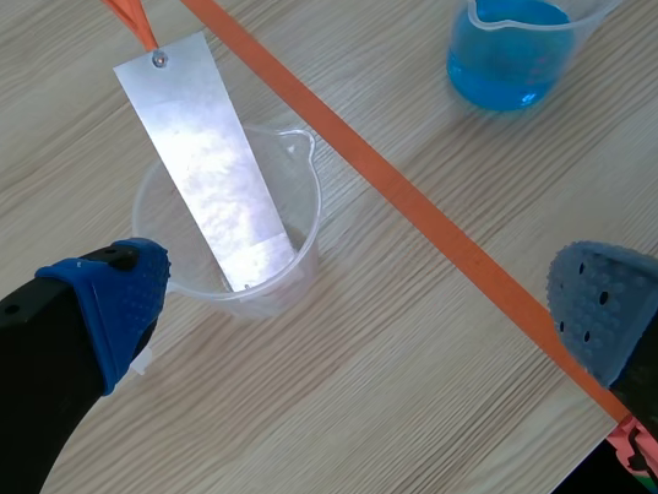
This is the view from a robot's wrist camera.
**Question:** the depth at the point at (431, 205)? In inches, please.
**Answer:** about 12.5 in

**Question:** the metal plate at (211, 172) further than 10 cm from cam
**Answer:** yes

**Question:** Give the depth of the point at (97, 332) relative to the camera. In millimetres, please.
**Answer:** about 89 mm

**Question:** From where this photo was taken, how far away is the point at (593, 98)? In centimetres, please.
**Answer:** about 34.0 cm

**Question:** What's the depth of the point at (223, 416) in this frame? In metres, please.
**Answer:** about 0.276 m

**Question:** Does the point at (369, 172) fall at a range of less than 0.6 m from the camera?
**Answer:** yes

